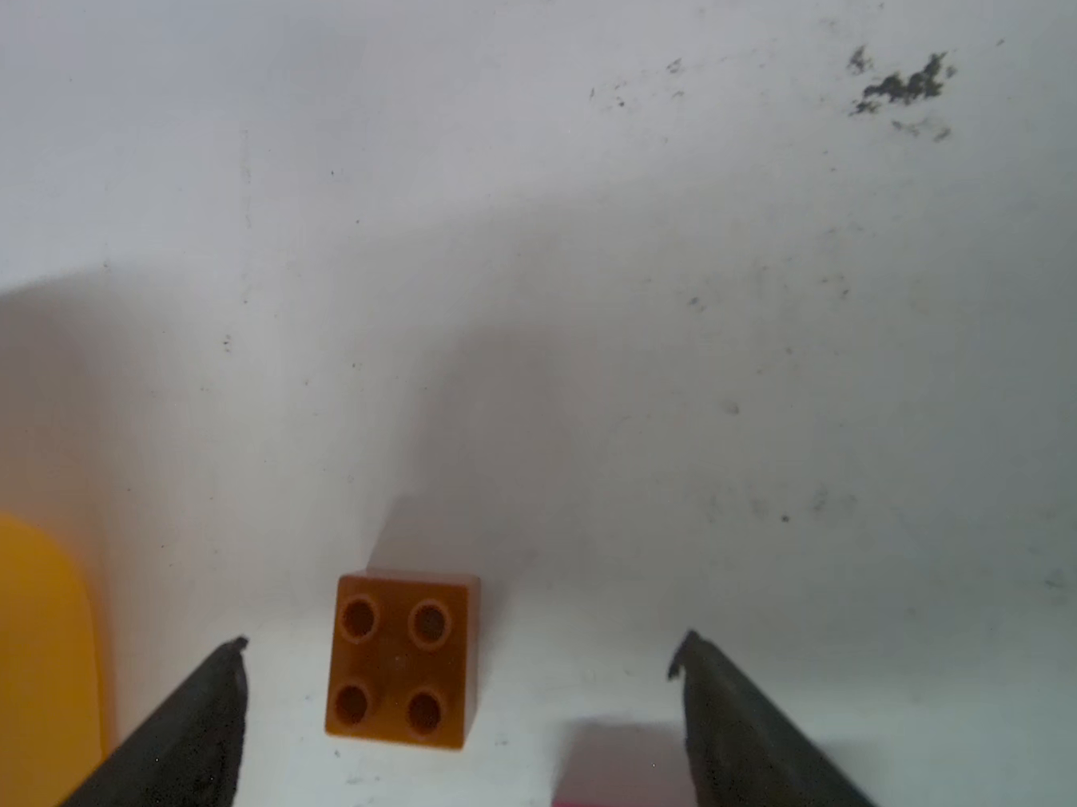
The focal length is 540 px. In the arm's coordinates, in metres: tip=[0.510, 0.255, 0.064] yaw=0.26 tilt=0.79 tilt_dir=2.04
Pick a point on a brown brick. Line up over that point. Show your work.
Brown brick: at (399, 662)
Where the gripper would land: (503, 634)
Error right in the picture ≈ -0.019 m
Error up in the picture ≈ -0.003 m
Picture right, in the arm's axes = (cos(yaw), sin(yaw)) = (cos(0.26), sin(0.26)) = (0.966, 0.257)
Picture up, in the arm's axes = (-sin(yaw), cos(yaw)) = (-0.257, 0.966)
Move = error right × picture right + error up × picture up = -0.019 × (0.966, 0.257) + (-0.003) × (-0.257, 0.966) = (-0.018, -0.008) m
Target = tip + move = (0.510, 0.255) + (-0.018, -0.008) = (0.492, 0.247) m
Distance to move = √((-0.018)² + (-0.008)²) = 0.01970 m
Lined up to begin with (within 0.02 m)? 0.01970 < 0.02, so yes
